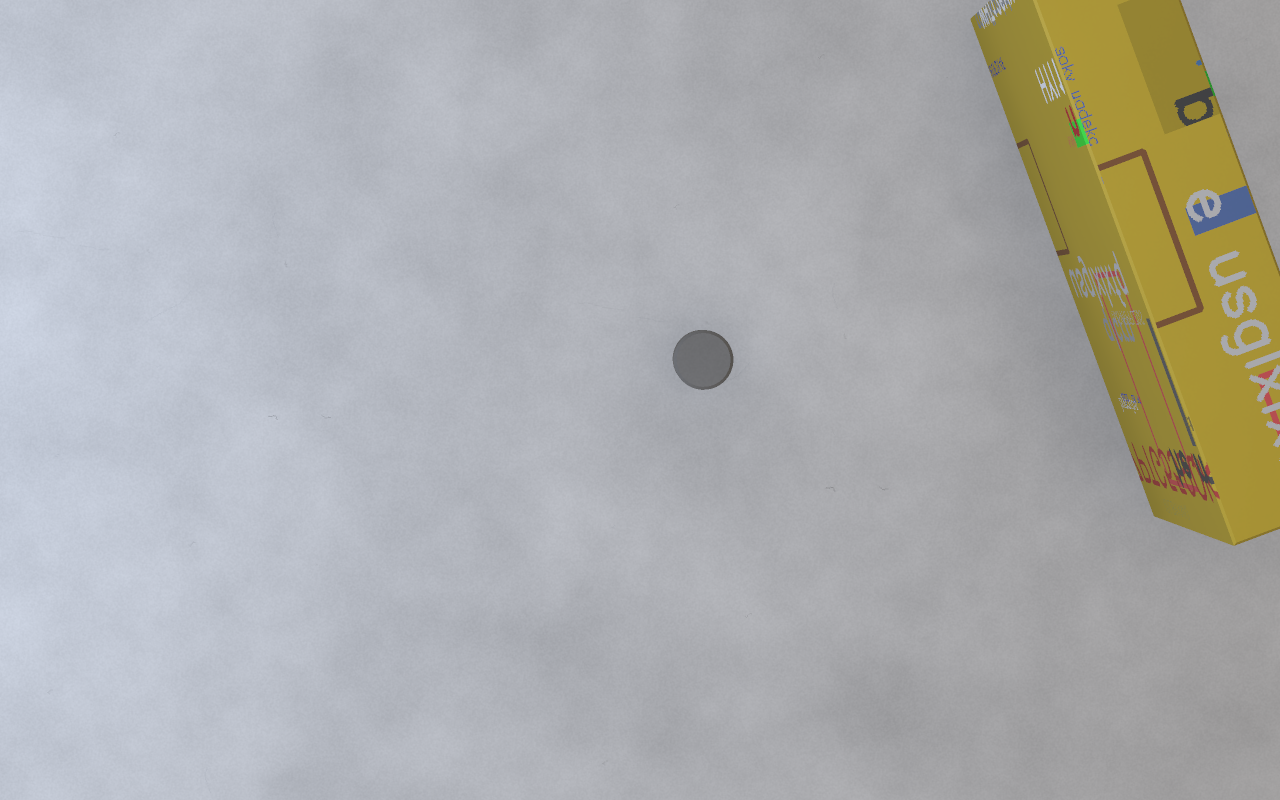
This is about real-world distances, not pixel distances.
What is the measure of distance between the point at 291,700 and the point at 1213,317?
0.324m

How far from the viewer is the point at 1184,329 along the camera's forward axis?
612 millimetres

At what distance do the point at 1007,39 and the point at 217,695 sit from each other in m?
0.335

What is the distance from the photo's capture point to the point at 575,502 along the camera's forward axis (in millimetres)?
712

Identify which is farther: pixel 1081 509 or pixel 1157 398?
pixel 1081 509

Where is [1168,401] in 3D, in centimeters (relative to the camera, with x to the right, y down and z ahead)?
(15.5, 0.0, 62.8)

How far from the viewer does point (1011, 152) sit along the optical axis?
708 millimetres

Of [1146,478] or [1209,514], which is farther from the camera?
[1146,478]

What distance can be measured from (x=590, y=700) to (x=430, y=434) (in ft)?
0.340

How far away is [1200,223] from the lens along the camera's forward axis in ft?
2.004

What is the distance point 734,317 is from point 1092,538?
14.0 cm

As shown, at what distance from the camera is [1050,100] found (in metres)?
0.634

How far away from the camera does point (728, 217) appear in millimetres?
709

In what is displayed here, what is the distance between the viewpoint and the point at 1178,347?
2.008ft

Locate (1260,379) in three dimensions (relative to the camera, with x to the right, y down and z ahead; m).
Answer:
(0.178, -0.006, 0.612)

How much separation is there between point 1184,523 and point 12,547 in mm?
383

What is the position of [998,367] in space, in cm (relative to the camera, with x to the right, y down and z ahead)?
(11.9, -1.1, 71.0)

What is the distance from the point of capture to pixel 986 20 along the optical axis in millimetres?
681

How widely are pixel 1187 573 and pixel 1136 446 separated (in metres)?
0.050

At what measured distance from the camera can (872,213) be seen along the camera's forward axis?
70.9 centimetres

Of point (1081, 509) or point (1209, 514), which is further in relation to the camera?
point (1081, 509)
